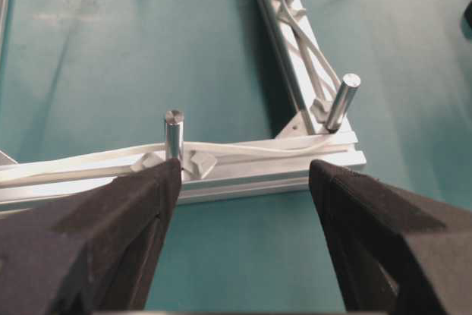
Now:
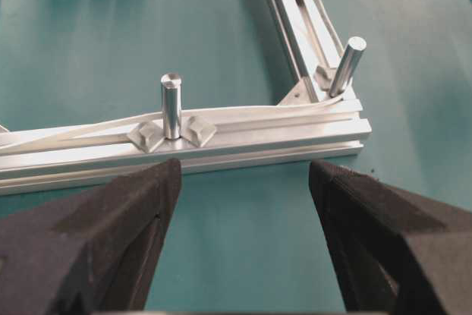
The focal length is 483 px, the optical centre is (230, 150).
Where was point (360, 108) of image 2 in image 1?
[356, 141]
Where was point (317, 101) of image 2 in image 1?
[314, 133]
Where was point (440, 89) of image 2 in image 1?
[435, 121]
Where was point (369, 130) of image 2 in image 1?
[364, 161]
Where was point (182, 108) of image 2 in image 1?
[184, 141]
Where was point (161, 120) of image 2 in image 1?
[163, 152]
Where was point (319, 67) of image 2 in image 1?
[316, 101]
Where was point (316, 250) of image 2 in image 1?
[314, 279]
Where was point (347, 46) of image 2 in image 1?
[342, 82]
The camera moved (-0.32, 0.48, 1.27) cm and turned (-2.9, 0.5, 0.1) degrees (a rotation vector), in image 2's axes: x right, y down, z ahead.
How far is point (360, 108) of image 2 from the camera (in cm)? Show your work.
Same point in image 1: (356, 141)
Lens distortion: small
With the camera's turn undone = (356, 141) rotated by (2.9, -0.5, -0.1) degrees = (352, 116)
Parallax in x = 352 - 360 = -8 px, too small to triangulate
Estimated depth ~ 35.1 cm
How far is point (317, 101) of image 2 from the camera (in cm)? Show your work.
Same point in image 1: (314, 133)
Lens distortion: small
With the camera's turn undone = (314, 133) rotated by (2.9, -0.5, -0.1) degrees = (310, 108)
Parallax in x = 310 - 317 = -7 px, too small to triangulate
Estimated depth ~ 35.2 cm
